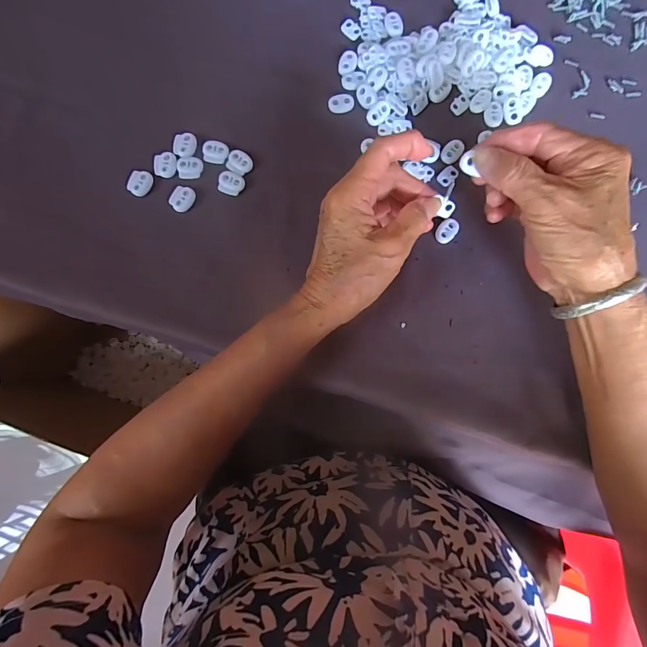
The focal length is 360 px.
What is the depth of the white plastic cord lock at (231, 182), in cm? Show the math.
Edges: (217, 184), (245, 184)
True size ≈ 2.4 cm
Size in pixels = 245 - 217 = 28 px
Distance from the camera = focal length * true size / size in pixels = 360 * 2.4 / 28 = 30.9 cm
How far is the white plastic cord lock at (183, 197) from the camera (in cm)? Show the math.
Edges: (168, 199), (195, 199)
True size ≈ 2.3 cm
Size in pixels = 195 - 168 = 27 px
Distance from the camera = focal length * true size / size in pixels = 360 * 2.3 / 27 = 30.7 cm
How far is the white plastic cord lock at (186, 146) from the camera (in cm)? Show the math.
Edges: (185, 132), (185, 157)
True size ≈ 2.2 cm
Size in pixels = 157 - 132 = 25 px
Distance from the camera = focal length * true size / size in pixels = 360 * 2.2 / 25 = 31.7 cm
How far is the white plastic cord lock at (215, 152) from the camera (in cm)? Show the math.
Edges: (202, 152), (229, 152)
True size ≈ 2.4 cm
Size in pixels = 229 - 202 = 27 px
Distance from the camera = focal length * true size / size in pixels = 360 * 2.4 / 27 = 32.0 cm
